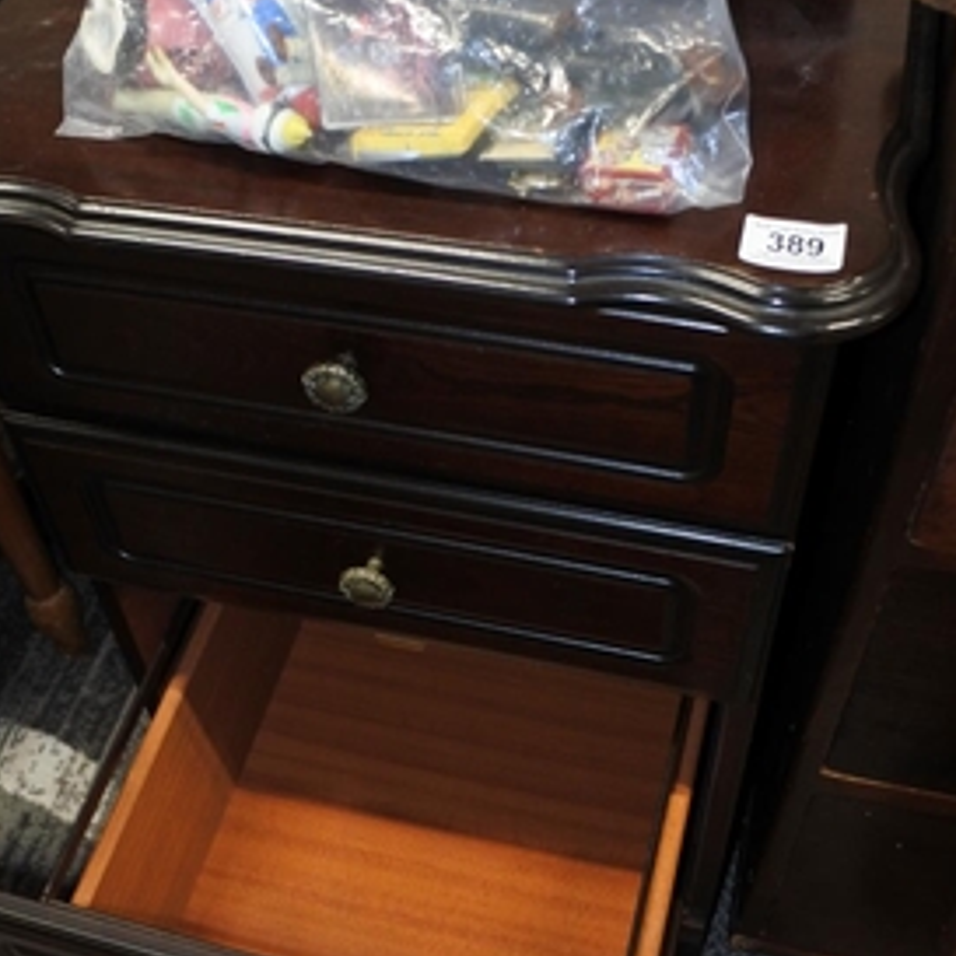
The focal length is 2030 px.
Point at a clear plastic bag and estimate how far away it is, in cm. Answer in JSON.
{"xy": [453, 12], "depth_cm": 93.9}
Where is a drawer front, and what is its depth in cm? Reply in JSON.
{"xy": [400, 379], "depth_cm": 98.0}
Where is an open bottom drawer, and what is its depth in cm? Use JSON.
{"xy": [383, 908], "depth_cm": 128.3}
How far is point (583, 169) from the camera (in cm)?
90.5
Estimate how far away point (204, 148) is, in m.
0.953
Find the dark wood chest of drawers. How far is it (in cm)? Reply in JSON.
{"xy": [414, 576], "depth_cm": 109.8}
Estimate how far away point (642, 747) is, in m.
1.356
